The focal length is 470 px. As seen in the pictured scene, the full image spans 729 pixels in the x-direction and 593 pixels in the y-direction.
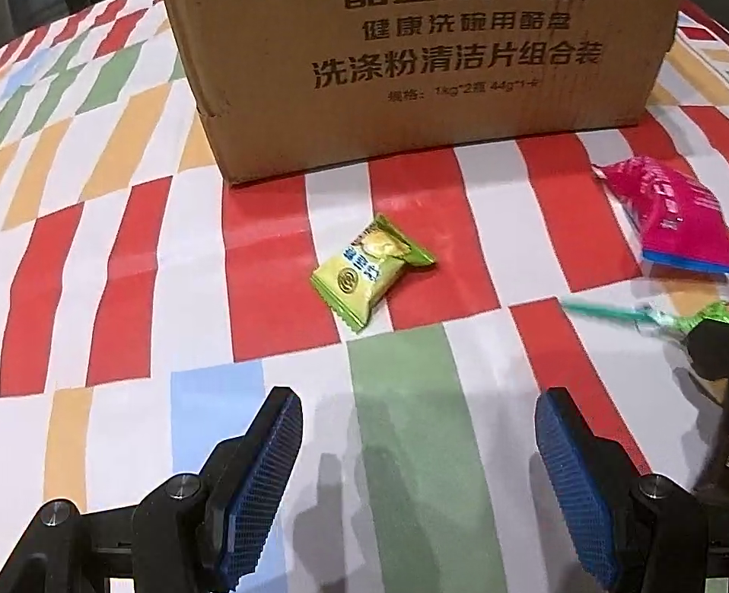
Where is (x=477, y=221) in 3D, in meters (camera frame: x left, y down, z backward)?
(-0.049, -0.033, -0.199)

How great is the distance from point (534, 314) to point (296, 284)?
0.314 feet

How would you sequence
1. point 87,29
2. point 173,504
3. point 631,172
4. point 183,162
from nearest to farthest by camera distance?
point 173,504 < point 631,172 < point 183,162 < point 87,29

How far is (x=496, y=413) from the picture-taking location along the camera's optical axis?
153mm

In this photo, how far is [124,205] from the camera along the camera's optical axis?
0.755 ft

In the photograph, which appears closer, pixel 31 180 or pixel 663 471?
pixel 663 471

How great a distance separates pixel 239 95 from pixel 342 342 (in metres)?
0.11

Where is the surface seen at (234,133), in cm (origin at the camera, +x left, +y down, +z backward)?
(5.9, -7.1, -19.5)

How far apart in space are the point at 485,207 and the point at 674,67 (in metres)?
0.23

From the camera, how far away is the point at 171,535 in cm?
6.7

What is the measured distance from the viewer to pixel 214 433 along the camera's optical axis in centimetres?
16.0

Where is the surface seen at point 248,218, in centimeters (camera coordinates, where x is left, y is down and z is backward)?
(5.5, -3.6, -21.3)

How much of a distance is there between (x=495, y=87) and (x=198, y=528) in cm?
20.4

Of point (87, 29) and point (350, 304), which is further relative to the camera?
point (87, 29)

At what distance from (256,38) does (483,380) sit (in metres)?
0.15

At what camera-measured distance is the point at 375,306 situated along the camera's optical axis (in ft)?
0.59

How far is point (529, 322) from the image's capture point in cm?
17.0

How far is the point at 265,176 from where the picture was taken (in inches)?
8.69

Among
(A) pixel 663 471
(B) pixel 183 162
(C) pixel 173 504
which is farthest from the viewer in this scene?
(B) pixel 183 162

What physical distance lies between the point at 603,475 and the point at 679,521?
0.02 m

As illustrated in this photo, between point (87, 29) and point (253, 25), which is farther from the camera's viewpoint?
point (87, 29)

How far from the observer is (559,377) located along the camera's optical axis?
0.16 meters

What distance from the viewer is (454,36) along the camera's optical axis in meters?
0.17
